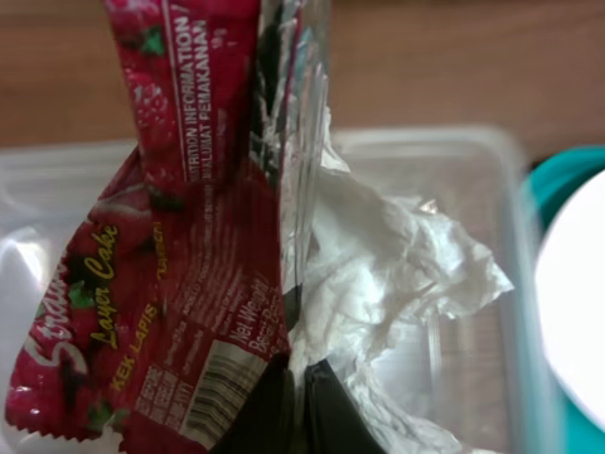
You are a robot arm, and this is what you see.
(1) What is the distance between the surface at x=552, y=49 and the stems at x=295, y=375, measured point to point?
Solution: Not in view.
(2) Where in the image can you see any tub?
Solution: x=488, y=165
